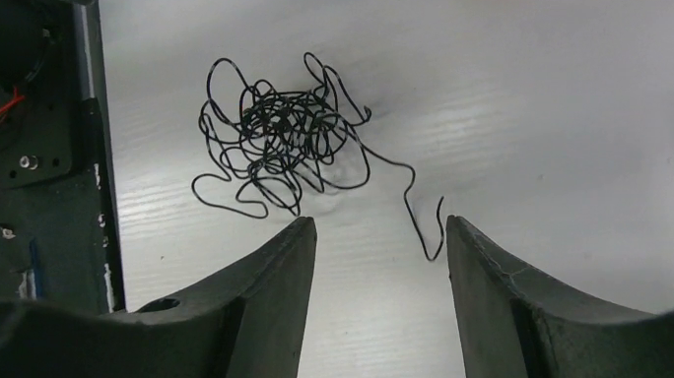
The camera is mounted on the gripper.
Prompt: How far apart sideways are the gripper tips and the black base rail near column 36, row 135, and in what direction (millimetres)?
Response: Probably 240 mm to the left.

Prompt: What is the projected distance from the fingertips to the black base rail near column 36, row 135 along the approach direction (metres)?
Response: 0.126 m.

